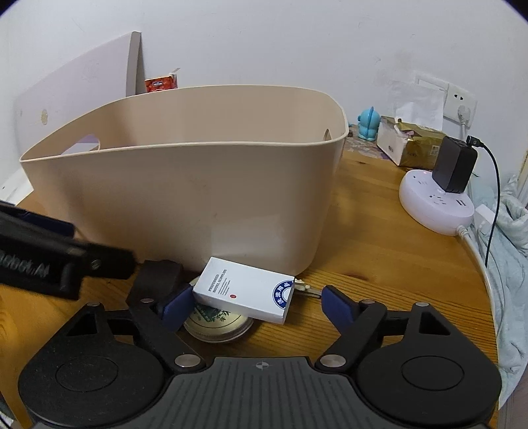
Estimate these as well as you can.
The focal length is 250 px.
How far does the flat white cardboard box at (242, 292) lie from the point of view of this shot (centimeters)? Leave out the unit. 14.4
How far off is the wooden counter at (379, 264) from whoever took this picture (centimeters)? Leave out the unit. 21.1
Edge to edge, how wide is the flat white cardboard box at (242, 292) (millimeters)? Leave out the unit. 31
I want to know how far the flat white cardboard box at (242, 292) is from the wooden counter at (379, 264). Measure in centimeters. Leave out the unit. 13.8
